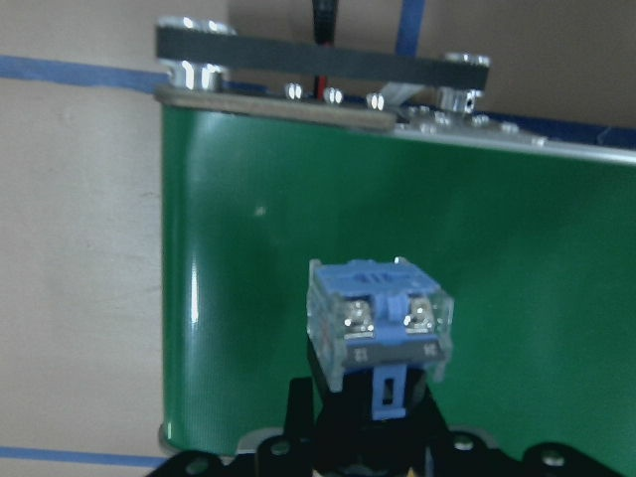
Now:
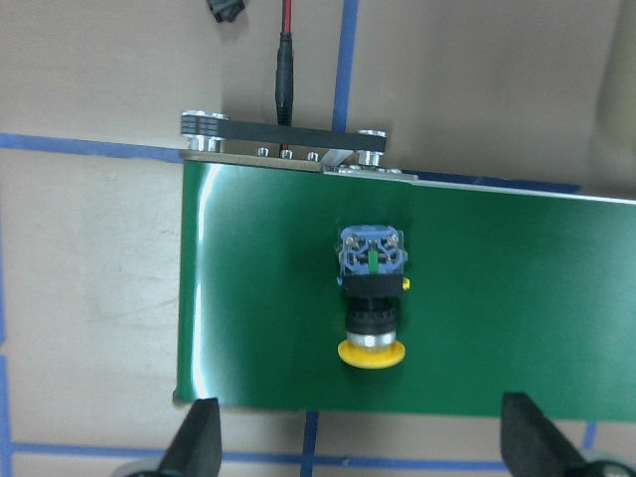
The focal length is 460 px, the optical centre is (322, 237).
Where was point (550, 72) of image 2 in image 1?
out of view
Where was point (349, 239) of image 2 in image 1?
moved
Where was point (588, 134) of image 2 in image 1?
out of view
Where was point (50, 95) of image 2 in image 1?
out of view
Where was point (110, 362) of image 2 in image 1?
[85, 358]
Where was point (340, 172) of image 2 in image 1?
[419, 131]
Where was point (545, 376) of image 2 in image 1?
out of view
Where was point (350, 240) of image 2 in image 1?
moved
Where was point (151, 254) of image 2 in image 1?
[129, 226]
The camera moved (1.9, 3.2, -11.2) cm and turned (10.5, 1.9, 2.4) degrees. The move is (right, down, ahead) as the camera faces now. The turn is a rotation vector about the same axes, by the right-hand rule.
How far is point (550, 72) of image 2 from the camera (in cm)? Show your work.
Match in image 1: out of view, so can't triangulate
Depth: about 35.9 cm
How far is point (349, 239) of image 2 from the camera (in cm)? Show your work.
Match in image 1: it moved, so can't triangulate
Depth: about 28.4 cm
